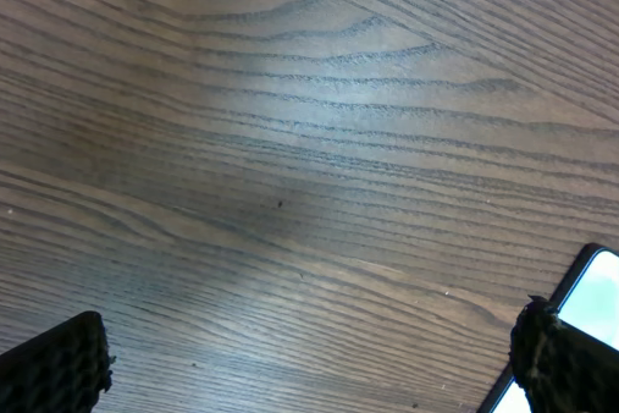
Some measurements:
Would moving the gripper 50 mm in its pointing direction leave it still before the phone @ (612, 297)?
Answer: Yes.
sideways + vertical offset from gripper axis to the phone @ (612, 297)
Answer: 193 mm to the right; 92 mm down.
